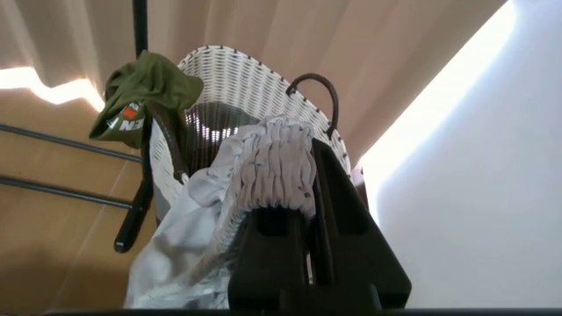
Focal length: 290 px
What distance is the spot at column 419, row 135 from the camera at? A rough figure will do. 0.82 m
What distance is the spot at column 230, row 113 from the camera at? A rough figure will do. 0.71 m
What distance is the spot at column 347, row 101 from the camera at? A rough figure will do. 0.91 m
What distance is the spot at column 371, row 14 from the camera at? A rough figure will do. 0.71 m
What distance is the spot at column 250, row 75 from the camera at? A rough figure will do. 0.63 m
What distance is the spot at column 477, row 83 from the camera at? A rough figure will do. 0.68 m
I want to know how far the spot at column 477, row 83 is from the spot at column 419, row 135. A rough figure will do. 0.19 m
